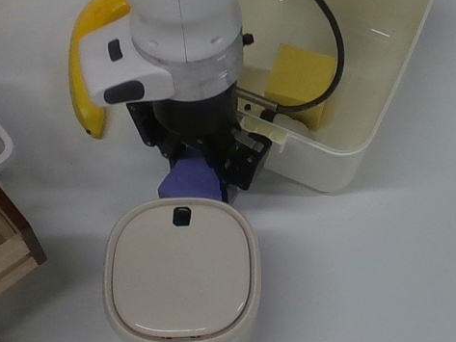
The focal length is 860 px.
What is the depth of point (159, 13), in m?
0.602
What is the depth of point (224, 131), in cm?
74.3
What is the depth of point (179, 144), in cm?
82.9
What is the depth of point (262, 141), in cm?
75.6
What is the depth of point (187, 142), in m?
0.783
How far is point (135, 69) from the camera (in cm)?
65.4
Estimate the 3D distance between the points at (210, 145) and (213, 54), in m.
0.139
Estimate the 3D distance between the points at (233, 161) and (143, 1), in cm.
24.3
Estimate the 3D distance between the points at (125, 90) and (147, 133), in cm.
14.9
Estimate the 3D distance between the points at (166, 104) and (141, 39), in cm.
7.5
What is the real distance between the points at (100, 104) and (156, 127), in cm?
15.7
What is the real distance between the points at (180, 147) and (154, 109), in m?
0.113
